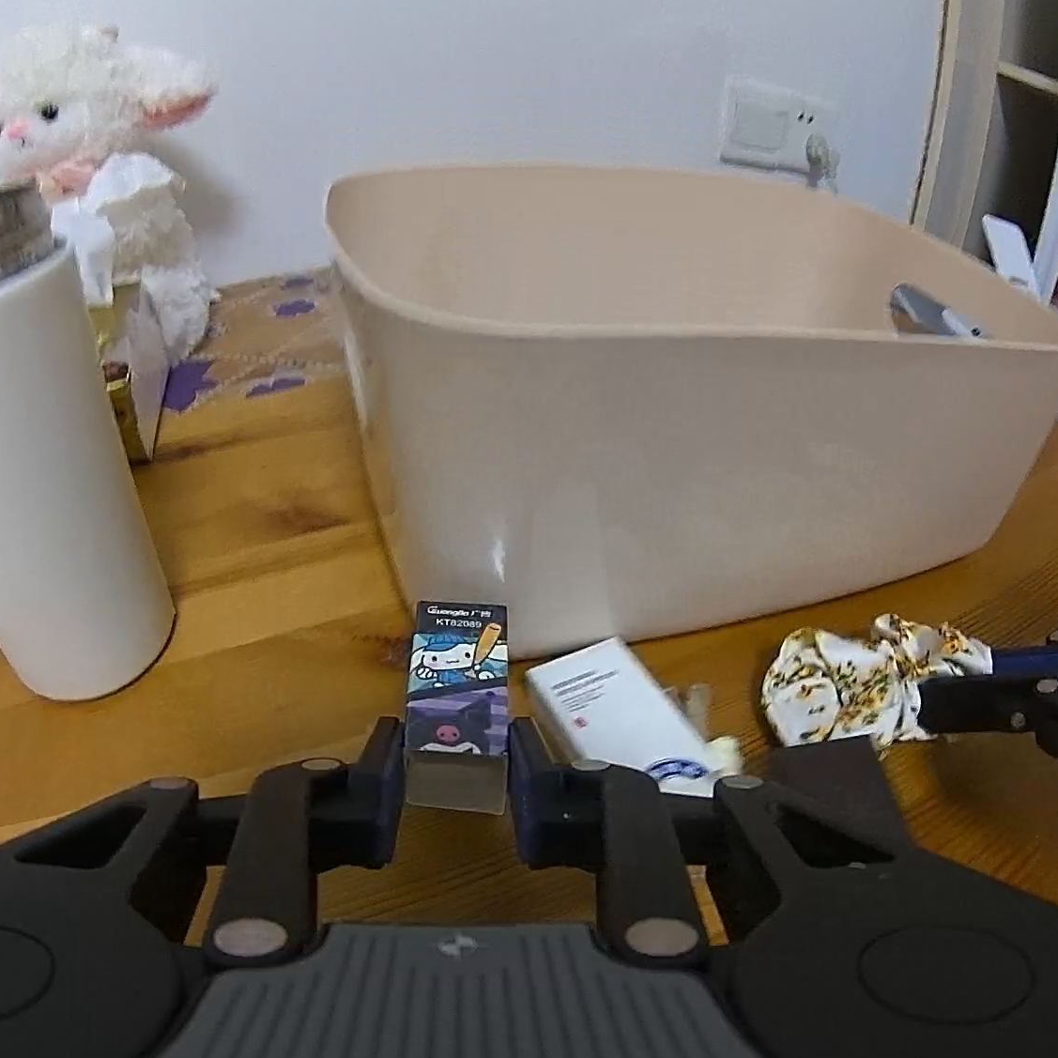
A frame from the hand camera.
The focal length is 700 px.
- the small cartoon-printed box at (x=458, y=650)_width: 2.1 cm
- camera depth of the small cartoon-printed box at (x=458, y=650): 15.3 cm
